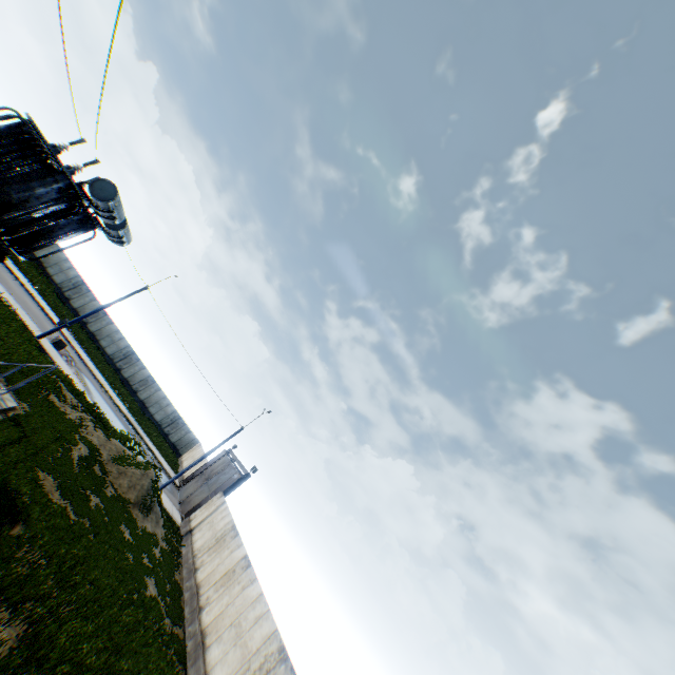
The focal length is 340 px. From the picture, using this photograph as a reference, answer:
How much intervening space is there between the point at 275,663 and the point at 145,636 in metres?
4.66

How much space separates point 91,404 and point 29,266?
2670 centimetres

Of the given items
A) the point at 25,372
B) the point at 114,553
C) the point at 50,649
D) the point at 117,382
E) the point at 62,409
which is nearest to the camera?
the point at 50,649

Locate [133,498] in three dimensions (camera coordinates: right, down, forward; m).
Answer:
(-12.00, 9.46, 19.84)

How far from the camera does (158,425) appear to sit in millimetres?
46906

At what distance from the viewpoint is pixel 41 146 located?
32.9 feet

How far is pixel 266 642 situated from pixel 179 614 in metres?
6.27

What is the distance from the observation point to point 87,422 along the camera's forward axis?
19.9 m

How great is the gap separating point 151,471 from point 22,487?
37.3 feet

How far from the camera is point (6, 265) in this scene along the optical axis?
1150 inches

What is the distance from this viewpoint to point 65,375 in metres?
20.8

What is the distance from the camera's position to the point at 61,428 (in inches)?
649

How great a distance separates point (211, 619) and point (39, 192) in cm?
1838

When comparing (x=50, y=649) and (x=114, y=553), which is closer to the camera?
(x=50, y=649)

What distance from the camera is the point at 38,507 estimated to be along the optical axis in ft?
36.5

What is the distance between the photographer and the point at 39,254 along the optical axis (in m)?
43.0

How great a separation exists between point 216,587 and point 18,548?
37.1 feet

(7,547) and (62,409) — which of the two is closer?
(7,547)

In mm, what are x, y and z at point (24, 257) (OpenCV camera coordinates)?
(-11350, -2890, 12250)

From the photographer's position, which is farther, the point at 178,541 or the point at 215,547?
the point at 178,541

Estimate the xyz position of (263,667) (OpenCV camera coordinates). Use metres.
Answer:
(-2.64, 11.68, 11.96)

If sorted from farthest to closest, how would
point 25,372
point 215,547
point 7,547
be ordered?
point 215,547, point 25,372, point 7,547

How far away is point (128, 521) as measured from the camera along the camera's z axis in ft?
58.3
